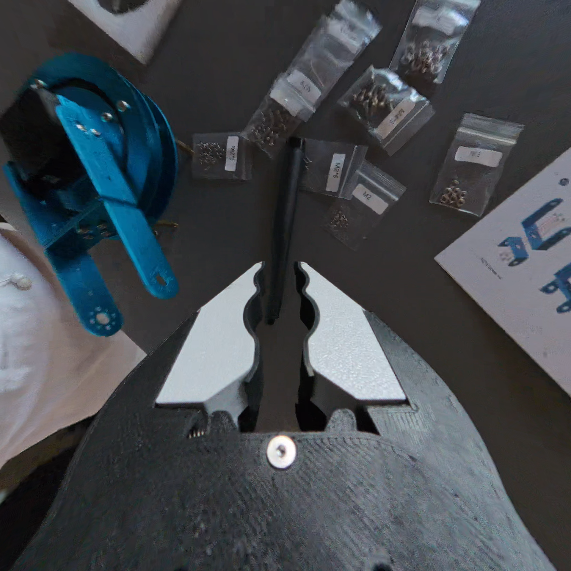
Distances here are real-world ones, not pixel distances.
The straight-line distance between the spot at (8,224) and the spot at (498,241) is 52.2 centimetres.
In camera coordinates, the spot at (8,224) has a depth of 29.7 centimetres.
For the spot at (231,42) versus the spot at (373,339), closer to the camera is the spot at (373,339).
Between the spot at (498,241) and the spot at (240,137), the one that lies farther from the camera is the spot at (240,137).
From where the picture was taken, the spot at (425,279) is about 19.9 centimetres away.
